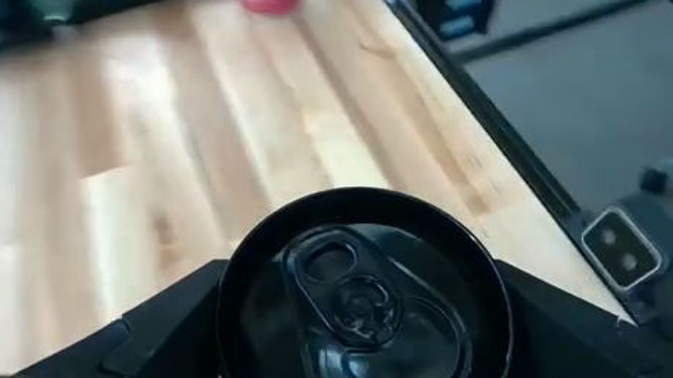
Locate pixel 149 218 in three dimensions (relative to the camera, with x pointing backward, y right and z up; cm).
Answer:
(-35.3, -14.2, -2.2)

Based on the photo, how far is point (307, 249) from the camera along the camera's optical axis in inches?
3.79

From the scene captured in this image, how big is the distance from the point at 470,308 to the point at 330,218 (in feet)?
0.109

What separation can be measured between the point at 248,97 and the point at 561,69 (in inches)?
56.33

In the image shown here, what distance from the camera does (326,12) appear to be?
0.484 meters

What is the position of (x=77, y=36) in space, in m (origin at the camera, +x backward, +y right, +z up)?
(-0.476, -0.265, 0.157)

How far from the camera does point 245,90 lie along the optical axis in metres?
0.426

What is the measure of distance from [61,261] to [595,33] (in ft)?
5.941

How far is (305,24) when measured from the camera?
0.475 m

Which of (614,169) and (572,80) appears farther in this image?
(572,80)

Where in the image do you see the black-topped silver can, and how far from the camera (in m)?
(354, 328), 0.087 m

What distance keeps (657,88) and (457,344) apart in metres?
1.746

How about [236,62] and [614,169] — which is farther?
[614,169]

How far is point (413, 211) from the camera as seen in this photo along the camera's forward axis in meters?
0.100

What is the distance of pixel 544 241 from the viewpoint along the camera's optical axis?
335 mm

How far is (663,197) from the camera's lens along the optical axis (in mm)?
1268

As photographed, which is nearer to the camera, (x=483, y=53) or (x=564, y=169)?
(x=564, y=169)

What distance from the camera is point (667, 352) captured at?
0.066 metres
